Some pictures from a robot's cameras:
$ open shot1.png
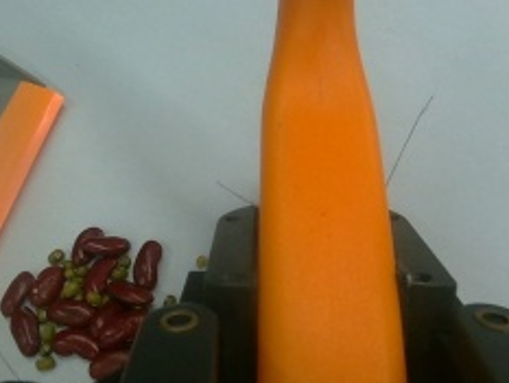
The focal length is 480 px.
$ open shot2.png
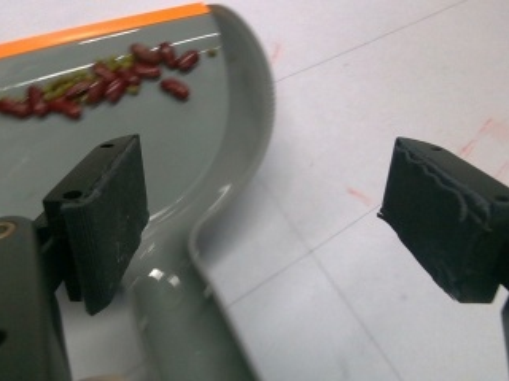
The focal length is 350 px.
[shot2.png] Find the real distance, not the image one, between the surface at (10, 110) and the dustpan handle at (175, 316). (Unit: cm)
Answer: That's roughly 13.0 cm.
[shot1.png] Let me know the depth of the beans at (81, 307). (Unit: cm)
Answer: Somewhere near 14.6 cm.
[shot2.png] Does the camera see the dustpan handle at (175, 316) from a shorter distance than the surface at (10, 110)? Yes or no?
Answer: yes
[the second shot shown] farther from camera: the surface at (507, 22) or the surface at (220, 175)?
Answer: The surface at (507, 22).
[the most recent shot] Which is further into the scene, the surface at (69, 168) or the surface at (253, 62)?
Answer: That would be the surface at (253, 62).
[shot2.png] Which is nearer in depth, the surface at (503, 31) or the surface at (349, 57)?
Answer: The surface at (349, 57) is nearer.
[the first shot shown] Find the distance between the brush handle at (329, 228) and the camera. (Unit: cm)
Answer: That's 8.3 cm.
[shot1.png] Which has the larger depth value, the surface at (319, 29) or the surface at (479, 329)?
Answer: The surface at (319, 29) lies farther out.
